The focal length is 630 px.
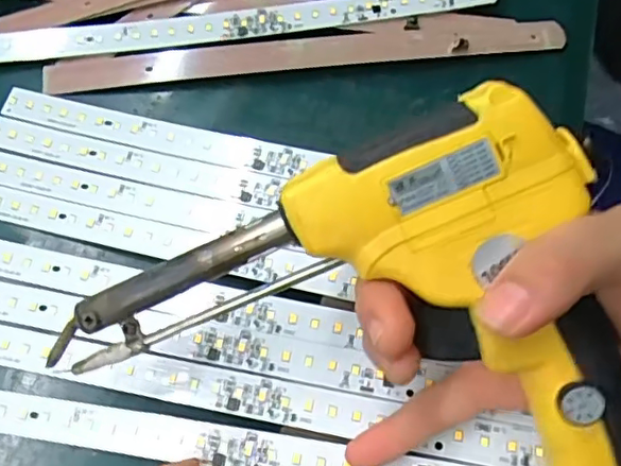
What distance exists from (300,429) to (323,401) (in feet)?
0.047

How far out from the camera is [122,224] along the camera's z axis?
0.979 feet

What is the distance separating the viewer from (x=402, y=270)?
0.202 metres

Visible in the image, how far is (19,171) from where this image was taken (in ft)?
1.015

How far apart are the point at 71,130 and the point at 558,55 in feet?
0.876

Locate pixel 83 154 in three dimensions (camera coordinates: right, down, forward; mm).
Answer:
(-117, -41, 314)

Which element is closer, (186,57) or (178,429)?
(178,429)

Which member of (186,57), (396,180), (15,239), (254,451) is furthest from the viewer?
(186,57)

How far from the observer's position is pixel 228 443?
260 millimetres

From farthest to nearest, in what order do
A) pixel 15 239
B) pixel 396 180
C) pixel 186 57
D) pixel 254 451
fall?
pixel 186 57
pixel 15 239
pixel 254 451
pixel 396 180

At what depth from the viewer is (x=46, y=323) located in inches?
11.11

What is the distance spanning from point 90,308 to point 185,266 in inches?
1.53

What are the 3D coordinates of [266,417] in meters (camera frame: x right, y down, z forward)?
(-0.018, 0.077, 0.264)

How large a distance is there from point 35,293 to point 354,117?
0.182 metres

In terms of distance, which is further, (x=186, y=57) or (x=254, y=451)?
(x=186, y=57)

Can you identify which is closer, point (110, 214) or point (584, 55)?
point (110, 214)

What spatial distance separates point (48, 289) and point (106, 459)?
0.082 metres

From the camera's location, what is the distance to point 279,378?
0.269 metres

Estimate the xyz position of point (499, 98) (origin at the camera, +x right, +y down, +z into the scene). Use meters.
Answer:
(0.056, -0.040, 0.188)

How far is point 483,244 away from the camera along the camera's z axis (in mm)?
198

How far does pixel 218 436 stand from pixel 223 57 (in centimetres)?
19.4

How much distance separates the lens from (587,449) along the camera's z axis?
8.28 inches

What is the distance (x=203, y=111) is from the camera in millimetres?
329
